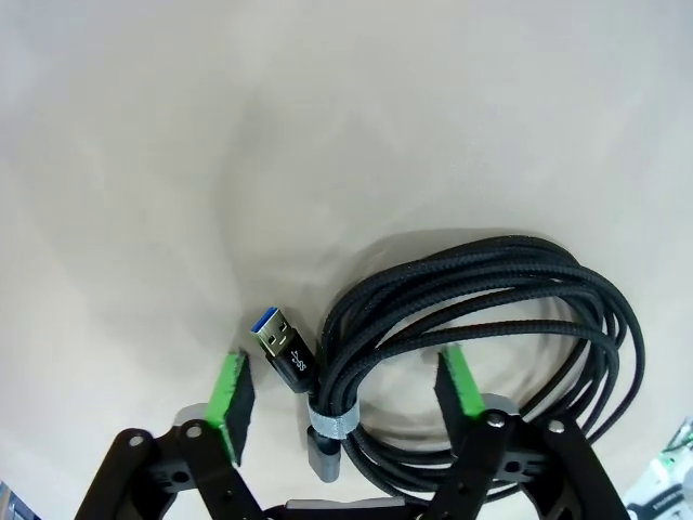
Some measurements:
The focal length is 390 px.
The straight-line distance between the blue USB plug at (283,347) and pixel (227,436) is 37 millimeters.
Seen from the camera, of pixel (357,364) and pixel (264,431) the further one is pixel (264,431).
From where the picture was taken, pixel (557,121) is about 109 millimeters away.
